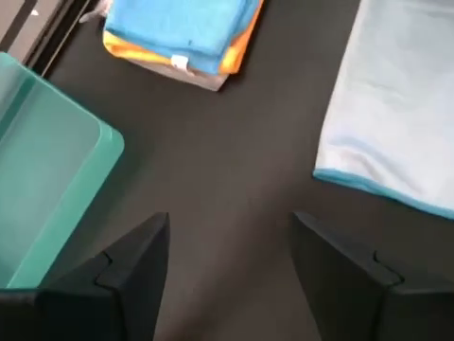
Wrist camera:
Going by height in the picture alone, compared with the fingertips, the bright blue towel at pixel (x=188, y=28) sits higher.
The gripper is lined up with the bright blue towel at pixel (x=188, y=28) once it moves 2.7 cm left and 8.9 cm up.
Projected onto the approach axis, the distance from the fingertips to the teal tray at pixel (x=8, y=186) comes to 29.0 cm.
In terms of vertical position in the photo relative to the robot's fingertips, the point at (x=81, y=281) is further down.
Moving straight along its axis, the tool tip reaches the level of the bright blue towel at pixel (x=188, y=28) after 26.4 cm.
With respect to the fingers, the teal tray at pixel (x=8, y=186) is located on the left.
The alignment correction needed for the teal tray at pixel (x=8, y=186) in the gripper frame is 28.0 cm left and 10.4 cm down.
